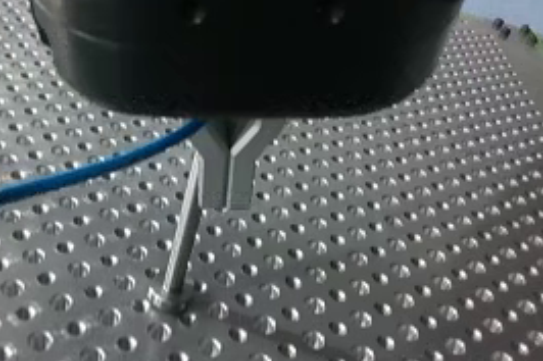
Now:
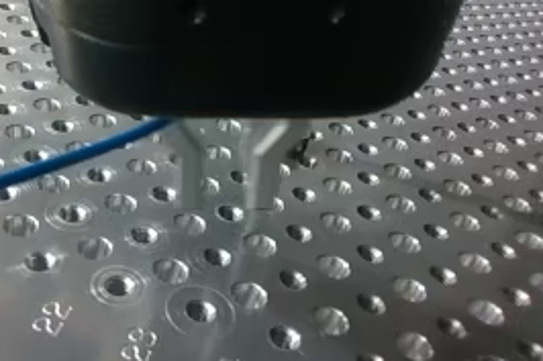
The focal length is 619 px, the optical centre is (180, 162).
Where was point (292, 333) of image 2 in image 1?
out of view
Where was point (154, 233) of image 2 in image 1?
out of view
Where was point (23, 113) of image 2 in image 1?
out of view
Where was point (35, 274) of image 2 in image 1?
out of view
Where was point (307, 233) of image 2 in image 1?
out of view
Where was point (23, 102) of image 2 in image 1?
out of view
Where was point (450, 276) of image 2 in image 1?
out of view
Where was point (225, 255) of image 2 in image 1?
out of view
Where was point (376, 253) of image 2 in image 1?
out of view
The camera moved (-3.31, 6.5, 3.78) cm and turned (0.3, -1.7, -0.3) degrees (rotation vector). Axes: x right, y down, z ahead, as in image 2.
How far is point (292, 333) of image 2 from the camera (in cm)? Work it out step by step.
Same point in image 1: out of view, so can't triangulate
Depth by eye ~ 14.3 cm
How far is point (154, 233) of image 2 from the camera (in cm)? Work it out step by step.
Same point in image 1: out of view, so can't triangulate
Depth by eye ~ 16.4 cm
